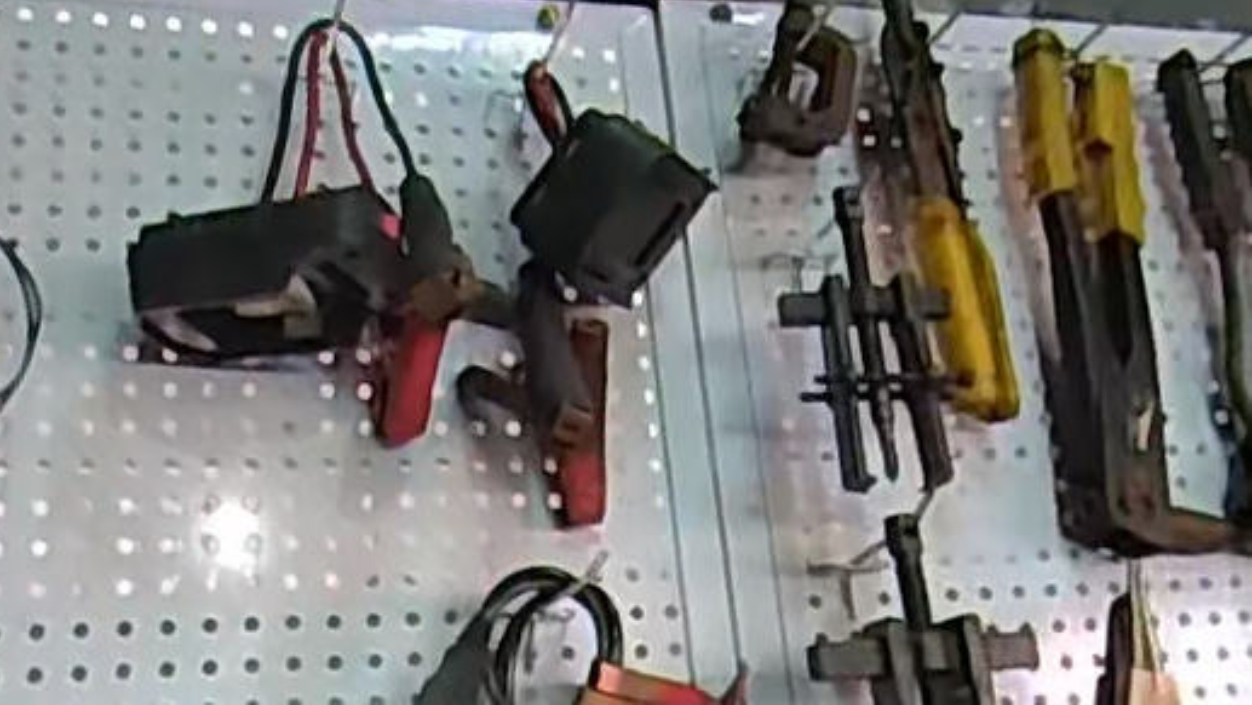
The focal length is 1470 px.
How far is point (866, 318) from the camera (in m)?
0.604
